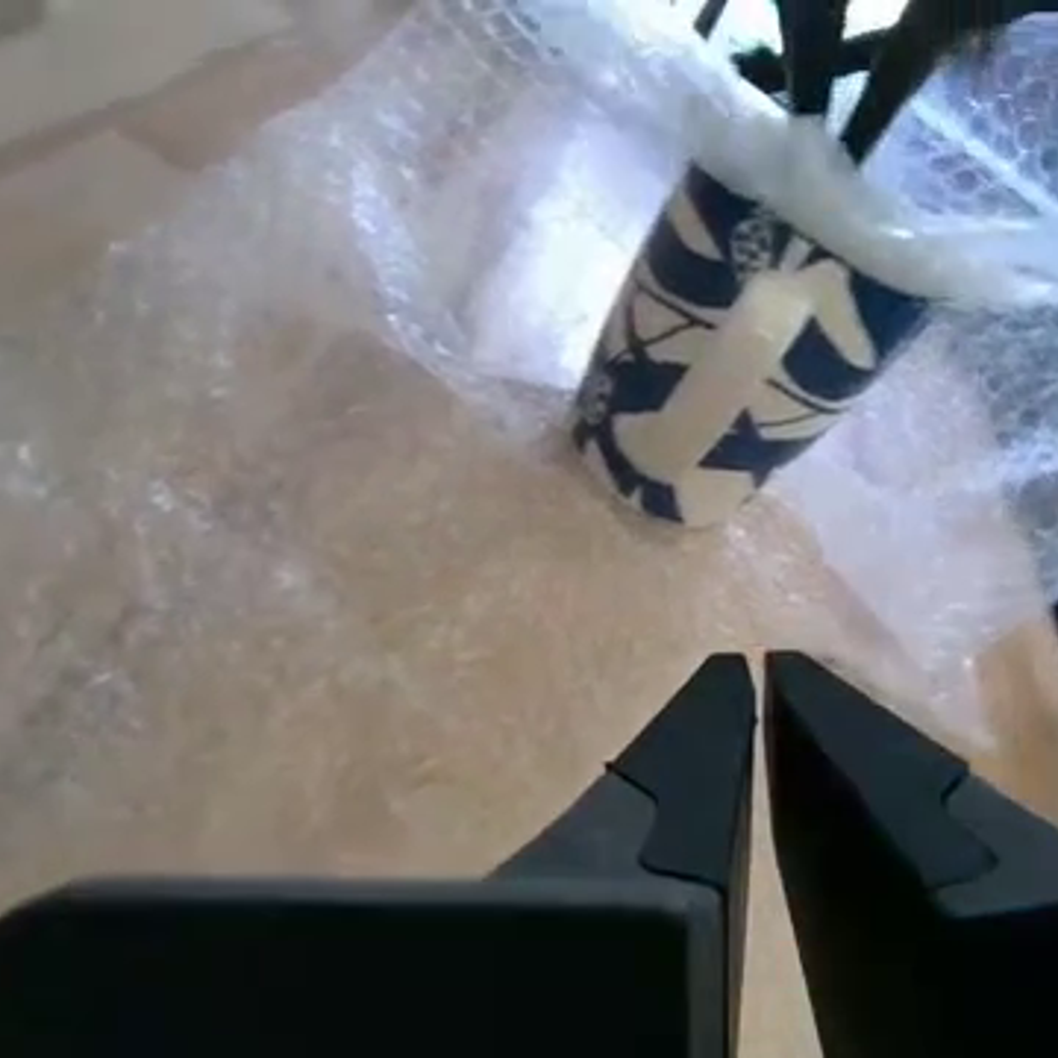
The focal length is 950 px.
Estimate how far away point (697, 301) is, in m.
0.259
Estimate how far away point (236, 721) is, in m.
0.190
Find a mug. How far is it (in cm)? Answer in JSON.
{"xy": [756, 333], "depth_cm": 25.2}
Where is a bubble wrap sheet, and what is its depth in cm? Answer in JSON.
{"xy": [180, 598], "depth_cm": 20.2}
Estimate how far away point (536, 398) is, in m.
0.324
